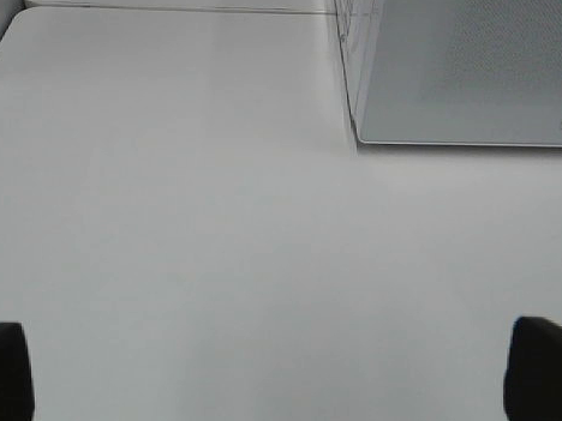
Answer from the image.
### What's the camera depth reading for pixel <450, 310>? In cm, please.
44.2cm

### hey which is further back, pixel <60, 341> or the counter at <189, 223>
the counter at <189, 223>

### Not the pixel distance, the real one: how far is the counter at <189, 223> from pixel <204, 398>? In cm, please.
15.6cm

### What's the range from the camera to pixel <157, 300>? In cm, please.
43.8cm

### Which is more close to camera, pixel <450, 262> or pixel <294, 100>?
pixel <450, 262>

